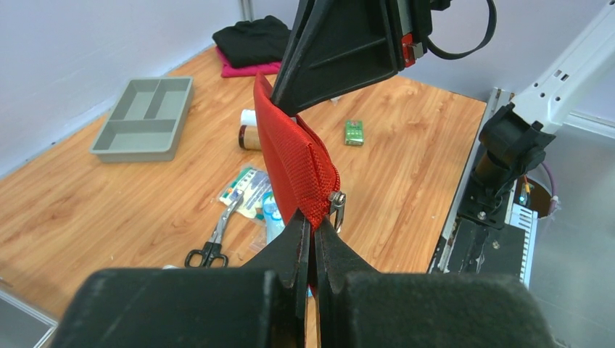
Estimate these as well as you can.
lens-to-spot at pixel (294, 88) distance - 19.6 centimetres
nearer to lens (the spot at pixel (559, 297) / the spot at pixel (310, 276)) - the spot at pixel (310, 276)
the spot at pixel (589, 28)–the spot at pixel (167, 110) distance - 71.8 centimetres
relative depth the spot at pixel (460, 50) wrt the spot at pixel (517, 264) - 27.4 centimetres
the spot at pixel (589, 28) z-depth - 37.9 centimetres
the spot at pixel (167, 110) depth - 67.2 centimetres
